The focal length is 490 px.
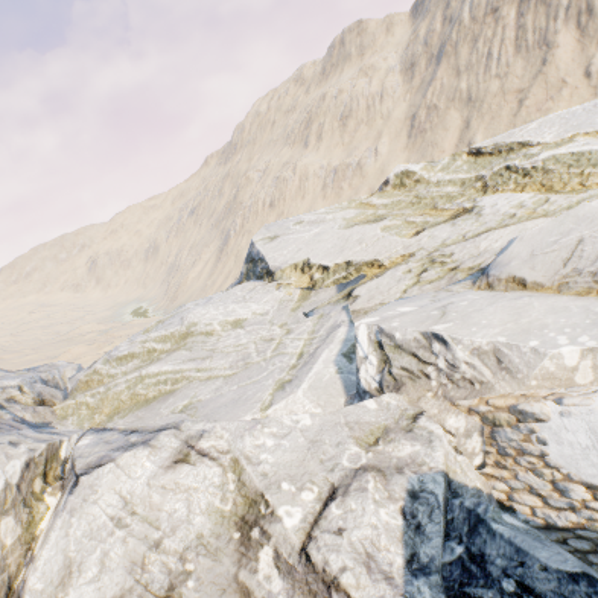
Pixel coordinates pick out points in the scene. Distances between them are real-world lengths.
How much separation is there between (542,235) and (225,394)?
7422mm

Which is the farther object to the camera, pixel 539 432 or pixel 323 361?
pixel 323 361

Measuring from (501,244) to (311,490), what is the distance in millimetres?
8381

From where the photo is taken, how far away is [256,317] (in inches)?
553

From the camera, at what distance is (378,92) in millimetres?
79200

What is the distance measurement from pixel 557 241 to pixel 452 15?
239ft

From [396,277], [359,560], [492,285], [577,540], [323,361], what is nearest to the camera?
[359,560]

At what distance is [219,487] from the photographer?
6.24 metres

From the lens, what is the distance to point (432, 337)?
7091mm

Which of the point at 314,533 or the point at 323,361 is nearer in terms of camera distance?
the point at 314,533

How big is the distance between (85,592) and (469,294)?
23.9 feet

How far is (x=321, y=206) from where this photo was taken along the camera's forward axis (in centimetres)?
6822

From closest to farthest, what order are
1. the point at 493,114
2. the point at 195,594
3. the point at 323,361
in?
the point at 195,594 < the point at 323,361 < the point at 493,114

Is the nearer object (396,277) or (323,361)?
(323,361)

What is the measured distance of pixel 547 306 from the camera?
764 cm

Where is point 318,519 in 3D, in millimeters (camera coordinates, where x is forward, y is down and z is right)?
(5621, 2631, 241)

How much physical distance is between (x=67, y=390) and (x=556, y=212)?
18846 mm

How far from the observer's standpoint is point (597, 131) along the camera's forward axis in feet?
44.8

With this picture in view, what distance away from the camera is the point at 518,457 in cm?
661

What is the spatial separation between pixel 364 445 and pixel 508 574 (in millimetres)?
2330

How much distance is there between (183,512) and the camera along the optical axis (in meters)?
6.04

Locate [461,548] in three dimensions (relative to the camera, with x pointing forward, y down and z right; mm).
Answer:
(5272, 2805, 1830)

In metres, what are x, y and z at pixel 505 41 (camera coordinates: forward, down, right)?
(53.97, -27.35, 22.23)
